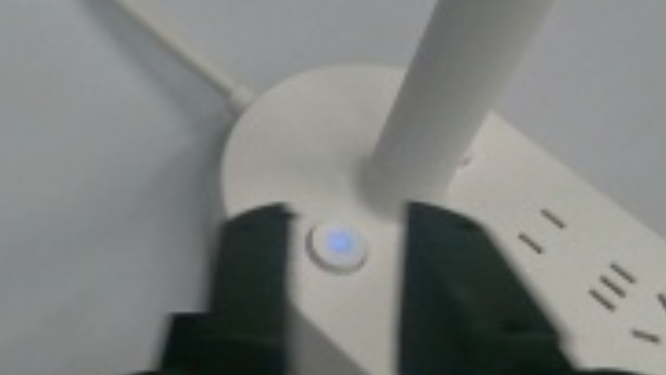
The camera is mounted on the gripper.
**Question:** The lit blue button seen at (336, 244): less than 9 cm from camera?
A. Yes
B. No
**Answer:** B. No

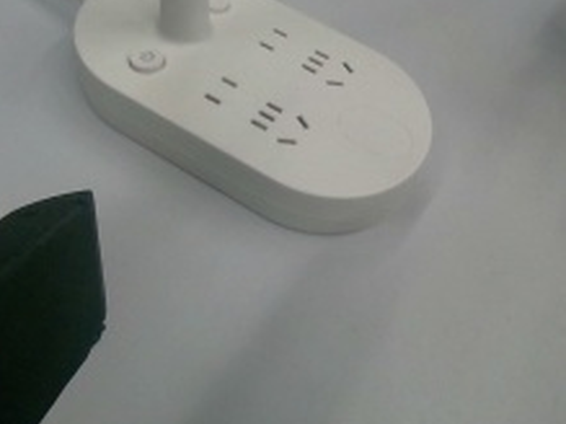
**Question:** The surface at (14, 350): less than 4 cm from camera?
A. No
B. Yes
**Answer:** A. No

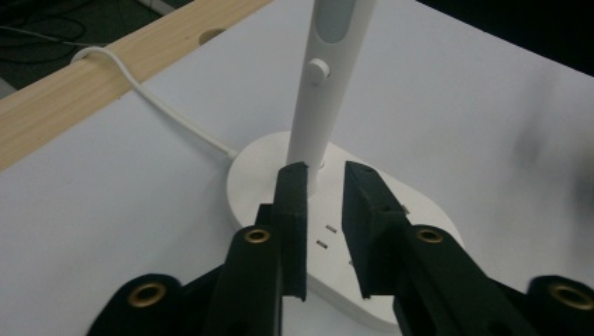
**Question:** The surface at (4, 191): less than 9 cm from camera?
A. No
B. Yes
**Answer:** A. No

